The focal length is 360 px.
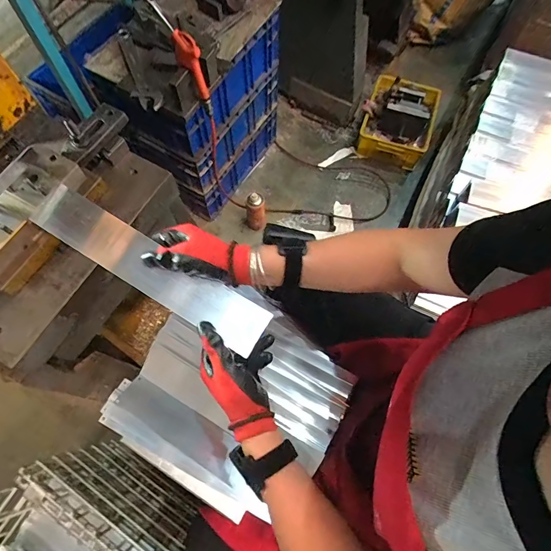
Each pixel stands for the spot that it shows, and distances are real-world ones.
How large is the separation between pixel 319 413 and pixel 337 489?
4.17 inches

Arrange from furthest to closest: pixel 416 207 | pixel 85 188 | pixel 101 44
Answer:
pixel 416 207 > pixel 101 44 > pixel 85 188

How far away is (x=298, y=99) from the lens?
151.6 centimetres

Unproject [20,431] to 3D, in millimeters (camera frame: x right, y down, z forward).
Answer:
(-765, 467, 1066)

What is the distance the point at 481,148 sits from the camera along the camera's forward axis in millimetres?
1024

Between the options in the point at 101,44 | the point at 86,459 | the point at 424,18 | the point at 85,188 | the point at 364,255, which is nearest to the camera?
the point at 364,255

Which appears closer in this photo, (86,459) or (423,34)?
(86,459)

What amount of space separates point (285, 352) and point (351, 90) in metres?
1.179

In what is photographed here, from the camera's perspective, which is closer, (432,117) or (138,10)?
(138,10)

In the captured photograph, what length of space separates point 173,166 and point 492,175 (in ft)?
3.028

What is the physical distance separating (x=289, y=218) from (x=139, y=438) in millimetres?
947

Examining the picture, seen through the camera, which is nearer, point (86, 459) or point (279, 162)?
point (86, 459)

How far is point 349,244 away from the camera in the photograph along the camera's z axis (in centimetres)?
42.9

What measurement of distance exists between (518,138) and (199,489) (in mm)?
1204

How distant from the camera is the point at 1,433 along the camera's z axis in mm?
1070

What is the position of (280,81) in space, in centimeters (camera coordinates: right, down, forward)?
(2.2, -80.1, 146.8)

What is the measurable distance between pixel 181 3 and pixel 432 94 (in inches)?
36.82

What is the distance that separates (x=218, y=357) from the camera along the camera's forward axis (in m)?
0.399

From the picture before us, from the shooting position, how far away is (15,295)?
495 millimetres

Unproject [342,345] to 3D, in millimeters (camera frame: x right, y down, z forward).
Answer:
(109, 113, 574)

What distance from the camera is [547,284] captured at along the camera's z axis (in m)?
0.237

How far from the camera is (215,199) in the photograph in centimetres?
126.2

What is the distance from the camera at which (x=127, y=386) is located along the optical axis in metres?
0.600
